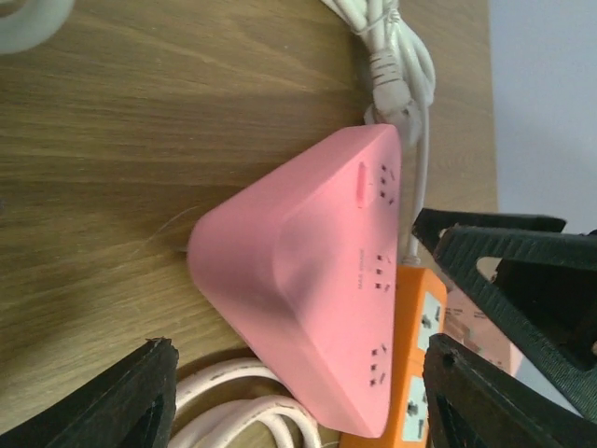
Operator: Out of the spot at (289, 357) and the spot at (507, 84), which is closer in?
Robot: the spot at (289, 357)
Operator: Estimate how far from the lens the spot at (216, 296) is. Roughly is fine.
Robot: 11 centimeters
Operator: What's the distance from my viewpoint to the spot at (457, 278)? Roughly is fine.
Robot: 14 centimeters
